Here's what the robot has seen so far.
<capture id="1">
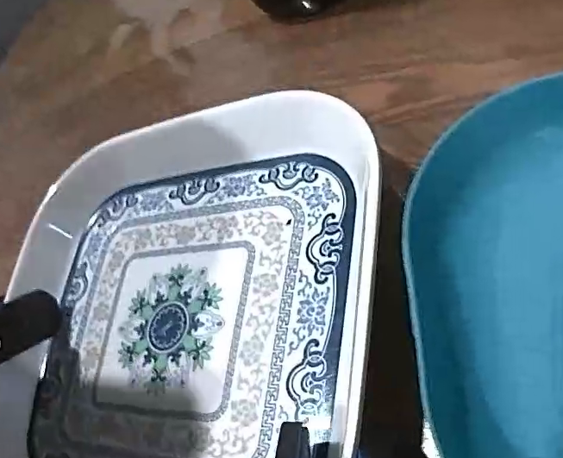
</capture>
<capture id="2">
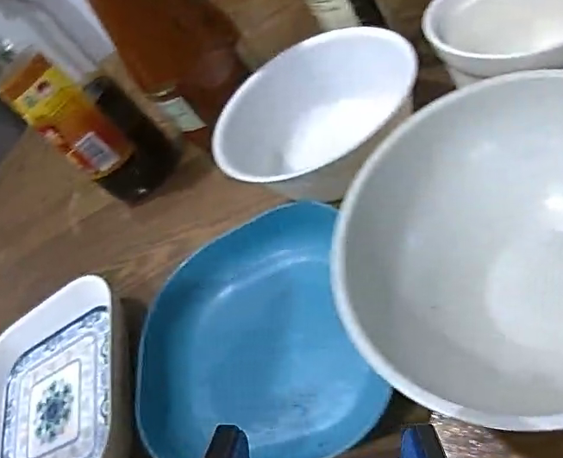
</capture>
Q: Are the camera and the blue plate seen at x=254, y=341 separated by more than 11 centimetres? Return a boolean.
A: True
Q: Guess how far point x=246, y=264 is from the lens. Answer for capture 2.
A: 27.7 centimetres
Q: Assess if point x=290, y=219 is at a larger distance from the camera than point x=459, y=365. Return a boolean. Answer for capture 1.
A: True
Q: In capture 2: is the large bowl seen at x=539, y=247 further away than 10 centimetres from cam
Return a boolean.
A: True
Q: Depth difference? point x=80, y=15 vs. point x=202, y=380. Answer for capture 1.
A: 26.9 centimetres
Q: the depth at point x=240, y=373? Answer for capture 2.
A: 24.5 centimetres
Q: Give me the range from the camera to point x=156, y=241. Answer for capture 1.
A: 17.6 centimetres
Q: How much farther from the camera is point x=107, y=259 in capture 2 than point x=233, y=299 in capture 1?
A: 22.5 centimetres
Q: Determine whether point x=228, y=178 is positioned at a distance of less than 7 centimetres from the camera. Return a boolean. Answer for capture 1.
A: False
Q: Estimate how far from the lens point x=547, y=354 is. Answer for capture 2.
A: 18.0 centimetres
